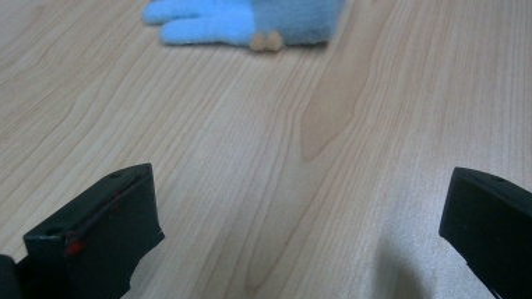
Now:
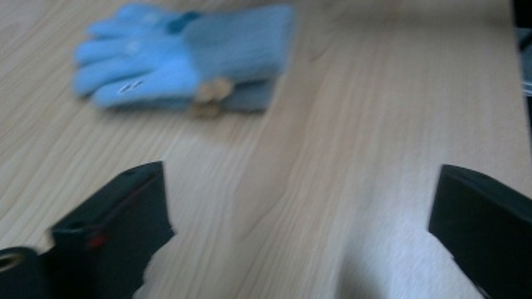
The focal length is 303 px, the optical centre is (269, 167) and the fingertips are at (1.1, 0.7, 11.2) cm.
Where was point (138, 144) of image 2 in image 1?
[204, 76]
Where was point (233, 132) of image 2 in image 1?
[296, 68]
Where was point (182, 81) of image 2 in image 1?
[239, 29]
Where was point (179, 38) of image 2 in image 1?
out of view
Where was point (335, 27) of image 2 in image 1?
out of view
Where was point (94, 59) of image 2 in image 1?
[161, 0]
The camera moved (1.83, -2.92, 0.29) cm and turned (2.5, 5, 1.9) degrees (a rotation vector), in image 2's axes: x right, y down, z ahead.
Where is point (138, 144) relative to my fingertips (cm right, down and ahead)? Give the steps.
Same point in image 1: (204, 76)
Lens distortion: small
Without the rotation = (204, 76) rotated by (-2.5, -5, -1.9) degrees = (174, 91)
Disparity in y = 91 - 144 = -53 px
Pixels from centre = 91 - 167 = -76 px
Depth = (focal length × move down - pixels from centre × move ahead) / disparity = (303 × (-2.92) - (-76) × 0.29) / (-53) = (-884.76 - (-22.04)) / (-53) = -862.72 / (-53) = 16.3 cm
Right of the camera = (x - centre x) × depth / focal length = (138 - 269) × 16.3 / 303 = -7.0 cm
Down from the camera = (y - centre y) × depth / focal length = (144 - 167) × 16.3 / 303 = -1.2 cm
From the fingertips = (right, down, depth) - fingertips = (-7.0, -1.2, 16.3) - (1.1, 0.7, 11.2) = (-8.1, -1.9, 5.1) cm
Between the fingers? no
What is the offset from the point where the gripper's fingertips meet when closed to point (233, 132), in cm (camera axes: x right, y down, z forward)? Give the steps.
Same point in image 1: (296, 68)
Lens distortion: small
Without the rotation = (296, 68) rotated by (-2.5, -5, -1.9) degrees = (266, 82)
Disparity in y = 82 - 132 = -50 px
Pixels from centre = 82 - 167 = -85 px
Depth = (focal length × move down - pixels from centre × move ahead) / disparity = (303 × (-2.92) - (-85) × 0.29) / (-50) = (-884.76 - (-24.65)) / (-50) = -860.11 / (-50) = 17.2 cm
Right of the camera = (x - centre x) × depth / focal length = (233 - 269) × 17.2 / 303 = -2.0 cm
Down from the camera = (y - centre y) × depth / focal length = (132 - 167) × 17.2 / 303 = -2.0 cm
From the fingertips = (right, down, depth) - fingertips = (-2.0, -2.0, 17.2) - (1.1, 0.7, 11.2) = (-3.1, -2.7, 6.0) cm
Between the fingers? no
